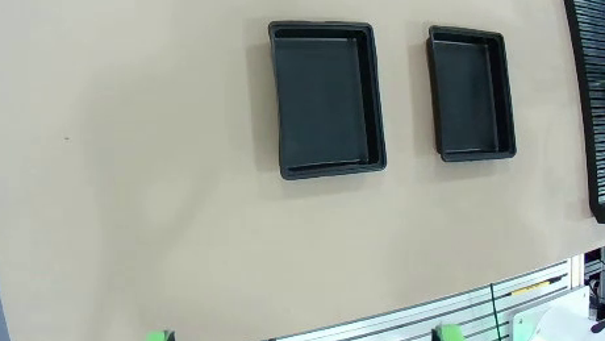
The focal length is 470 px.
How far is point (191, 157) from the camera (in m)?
0.54
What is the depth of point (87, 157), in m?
0.51
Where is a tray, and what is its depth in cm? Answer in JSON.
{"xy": [325, 61], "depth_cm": 59.1}
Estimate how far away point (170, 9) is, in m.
0.53
